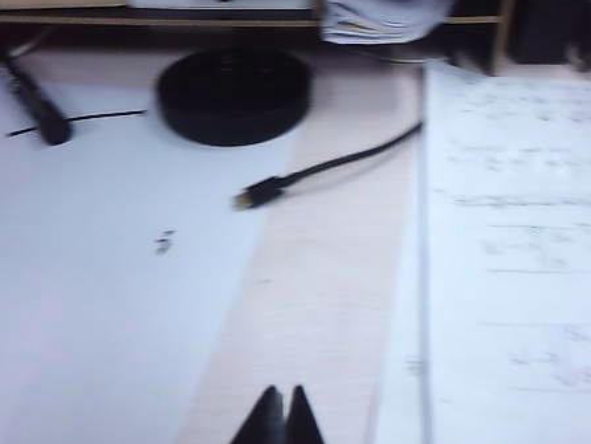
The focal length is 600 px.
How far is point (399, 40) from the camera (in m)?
0.381
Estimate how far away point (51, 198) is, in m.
0.323
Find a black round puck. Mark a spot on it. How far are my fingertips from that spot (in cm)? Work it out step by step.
Where the fingertips would meet: at (289, 394), depth ≈ 9.6 cm
Black round puck: at (221, 96), depth ≈ 39.3 cm
Forward = object depth - fingertip depth = 39.3 - 9.6 = 29.7 cm
Right of the fingertips ≈ -7.2 cm
Down from the fingertips ≈ -7.9 cm
Straight-line distance = sqrt(forward^2 + right^2 + down^2) = sqrt(29.7^2 + (-7.2)^2 + (-7.9)^2) = 31.6 cm
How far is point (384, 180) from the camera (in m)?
0.338
